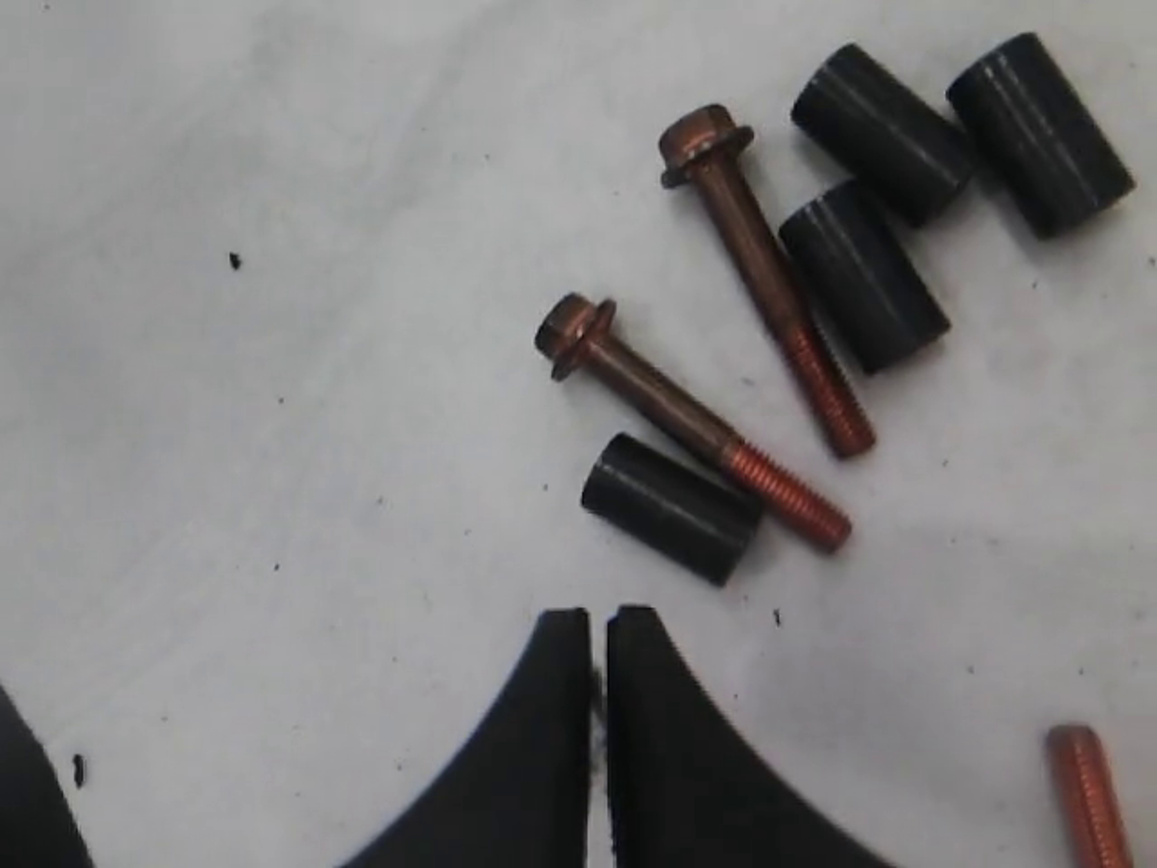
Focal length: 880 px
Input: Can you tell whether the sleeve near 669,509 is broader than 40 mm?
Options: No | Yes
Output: No
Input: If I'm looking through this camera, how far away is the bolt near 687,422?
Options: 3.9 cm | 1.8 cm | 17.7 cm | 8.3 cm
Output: 17.7 cm
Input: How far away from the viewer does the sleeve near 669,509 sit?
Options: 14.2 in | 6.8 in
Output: 6.8 in
